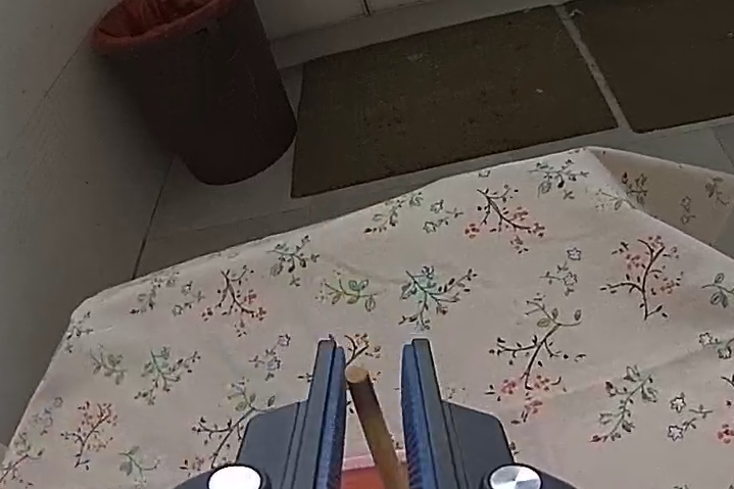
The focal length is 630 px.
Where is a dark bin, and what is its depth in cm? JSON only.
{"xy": [187, 42], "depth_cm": 81.5}
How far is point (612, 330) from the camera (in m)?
0.36
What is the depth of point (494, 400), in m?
0.35
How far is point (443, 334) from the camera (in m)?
0.39
